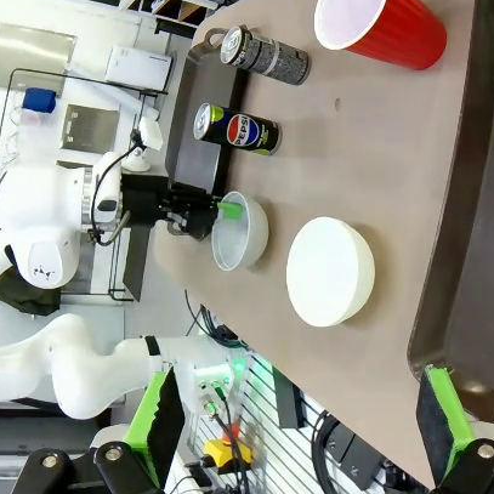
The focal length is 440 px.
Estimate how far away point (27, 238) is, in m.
0.514
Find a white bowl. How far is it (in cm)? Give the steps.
Pixel: (329, 260)
Edge pixels: (330, 217), (330, 325)
Span in the image = 325 − 217 = 108 px
Actual span ≈ 10.8 cm
Depth = focal length × actual span ÷ span in the image = 440 × 10.8 ÷ 108 = 44.0 cm
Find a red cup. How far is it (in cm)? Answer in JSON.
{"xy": [375, 33], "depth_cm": 33.1}
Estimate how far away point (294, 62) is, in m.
0.544
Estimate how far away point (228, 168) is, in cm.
72.7
